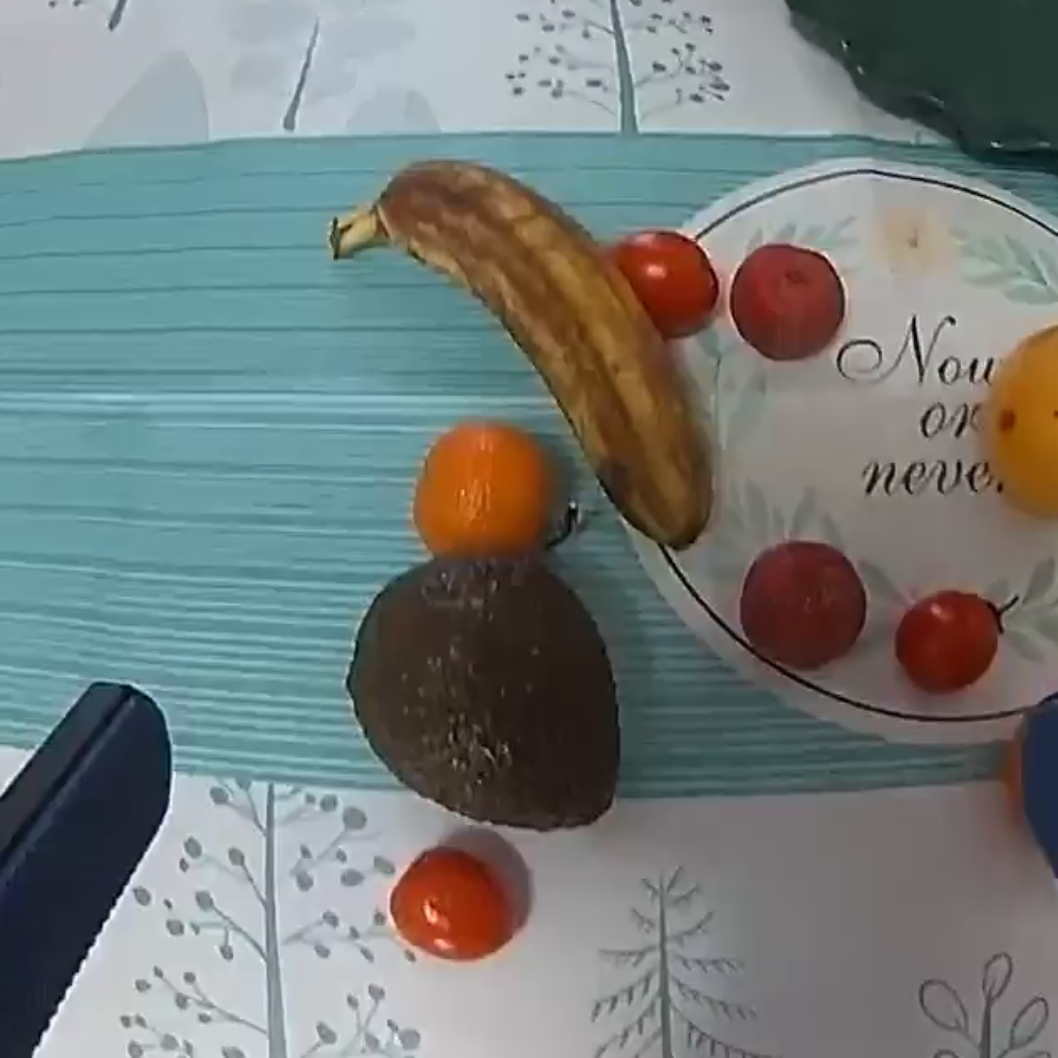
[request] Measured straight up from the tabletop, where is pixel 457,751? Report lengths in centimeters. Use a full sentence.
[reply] Relative to the tabletop, the height of pixel 457,751 is 5.0 cm.
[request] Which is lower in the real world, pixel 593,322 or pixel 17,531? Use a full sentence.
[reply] The one that's lower is pixel 17,531.
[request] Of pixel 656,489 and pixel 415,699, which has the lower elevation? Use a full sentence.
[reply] Of pixel 656,489 and pixel 415,699, pixel 656,489 is lower.
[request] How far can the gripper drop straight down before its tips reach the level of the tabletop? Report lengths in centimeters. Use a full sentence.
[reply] To bring its tips level with the tabletop, the hand must descend 14.1 cm.
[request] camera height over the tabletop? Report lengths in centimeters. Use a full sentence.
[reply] The camera is 27.2 cm above the tabletop.
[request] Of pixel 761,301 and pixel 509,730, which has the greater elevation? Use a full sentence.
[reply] Of pixel 761,301 and pixel 509,730, pixel 509,730 is higher.
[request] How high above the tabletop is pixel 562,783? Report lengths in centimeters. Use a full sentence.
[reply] Measured up from the tabletop, pixel 562,783 is at 4.0 cm.
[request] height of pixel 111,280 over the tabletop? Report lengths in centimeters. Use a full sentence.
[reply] Pixel 111,280 is 0.0 cm above the tabletop.
